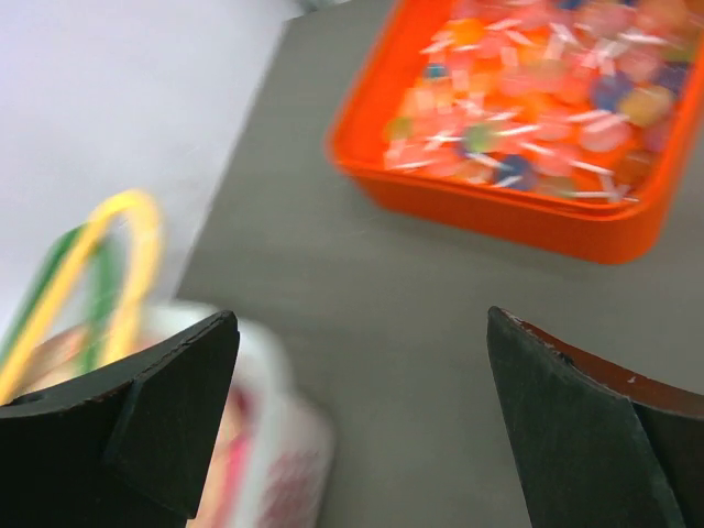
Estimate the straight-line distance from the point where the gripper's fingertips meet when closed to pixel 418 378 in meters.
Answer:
0.115

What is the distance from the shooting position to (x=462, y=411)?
0.753ft

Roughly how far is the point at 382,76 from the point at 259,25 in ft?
0.758

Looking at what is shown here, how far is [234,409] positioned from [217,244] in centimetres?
19.0

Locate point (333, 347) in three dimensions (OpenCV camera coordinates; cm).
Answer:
(-1.6, 5.5, 28.7)

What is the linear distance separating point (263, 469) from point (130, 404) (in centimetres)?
9.1

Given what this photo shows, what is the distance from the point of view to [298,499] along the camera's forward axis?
0.213 m

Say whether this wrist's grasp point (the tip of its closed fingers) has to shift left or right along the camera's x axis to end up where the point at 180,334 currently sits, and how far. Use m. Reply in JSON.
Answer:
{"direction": "left", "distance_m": 0.050}

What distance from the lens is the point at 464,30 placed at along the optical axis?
1.050 ft

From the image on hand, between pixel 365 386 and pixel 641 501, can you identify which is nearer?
pixel 641 501

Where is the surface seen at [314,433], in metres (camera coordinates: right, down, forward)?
(-0.023, 0.090, 0.228)

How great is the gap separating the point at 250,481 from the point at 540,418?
10.9 centimetres

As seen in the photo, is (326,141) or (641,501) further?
(326,141)

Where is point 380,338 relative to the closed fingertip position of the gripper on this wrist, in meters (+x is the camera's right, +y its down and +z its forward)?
(0.013, 0.027, 0.122)

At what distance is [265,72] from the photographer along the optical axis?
0.462 metres

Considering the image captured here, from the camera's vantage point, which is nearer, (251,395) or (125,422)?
(125,422)

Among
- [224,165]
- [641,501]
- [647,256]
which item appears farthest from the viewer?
[224,165]

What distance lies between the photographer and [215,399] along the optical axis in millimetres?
127

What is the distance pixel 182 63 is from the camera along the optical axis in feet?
1.264

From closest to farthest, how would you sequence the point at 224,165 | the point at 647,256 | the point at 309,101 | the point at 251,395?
1. the point at 647,256
2. the point at 251,395
3. the point at 309,101
4. the point at 224,165

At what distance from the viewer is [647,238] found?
0.200 m

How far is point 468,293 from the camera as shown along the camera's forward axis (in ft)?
0.828

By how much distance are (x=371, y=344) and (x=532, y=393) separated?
170 mm

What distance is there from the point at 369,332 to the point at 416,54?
0.679 ft

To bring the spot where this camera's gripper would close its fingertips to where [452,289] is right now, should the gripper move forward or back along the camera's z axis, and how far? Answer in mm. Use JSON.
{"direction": "forward", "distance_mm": 109}

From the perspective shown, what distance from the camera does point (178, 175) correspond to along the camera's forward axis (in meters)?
0.395

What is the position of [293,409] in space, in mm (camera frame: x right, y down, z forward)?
(-31, 70, 208)
